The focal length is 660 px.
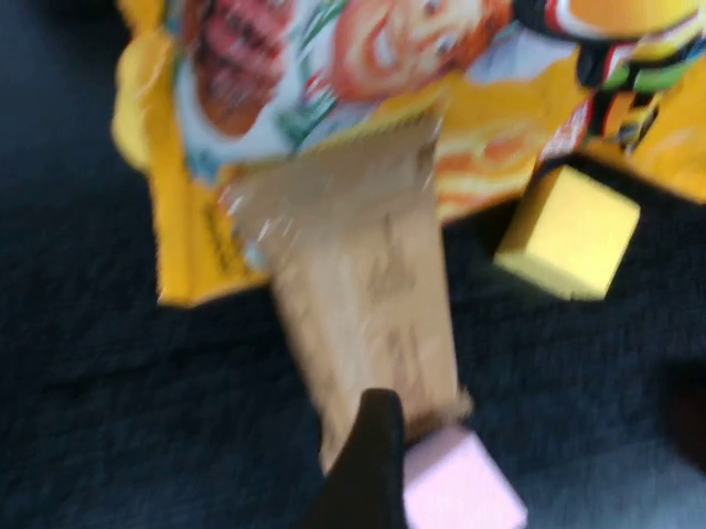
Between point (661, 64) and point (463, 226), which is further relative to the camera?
point (463, 226)

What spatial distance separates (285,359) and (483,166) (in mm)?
108

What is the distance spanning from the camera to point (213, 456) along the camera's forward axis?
259mm

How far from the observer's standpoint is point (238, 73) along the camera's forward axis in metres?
0.187

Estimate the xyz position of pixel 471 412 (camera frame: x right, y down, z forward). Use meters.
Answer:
(0.050, 0.057, 0.271)

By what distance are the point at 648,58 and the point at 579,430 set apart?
0.491ft

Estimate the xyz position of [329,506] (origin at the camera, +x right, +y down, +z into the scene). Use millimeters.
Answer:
(-2, 26, 76)

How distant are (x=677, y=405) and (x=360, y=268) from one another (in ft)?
0.535

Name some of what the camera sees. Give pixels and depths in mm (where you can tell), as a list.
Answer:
- pink cube [459, 485]
- brown packet [364, 298]: 208 mm

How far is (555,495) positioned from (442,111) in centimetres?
16.6

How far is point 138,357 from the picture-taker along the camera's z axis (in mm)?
260

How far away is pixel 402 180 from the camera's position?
0.666ft

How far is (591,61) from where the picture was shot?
7.55 inches

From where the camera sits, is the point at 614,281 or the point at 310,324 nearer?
the point at 310,324

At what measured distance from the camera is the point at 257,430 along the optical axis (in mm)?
262

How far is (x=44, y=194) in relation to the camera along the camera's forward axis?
0.262 metres

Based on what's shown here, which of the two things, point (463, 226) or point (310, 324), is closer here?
point (310, 324)

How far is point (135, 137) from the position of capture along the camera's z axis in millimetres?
242
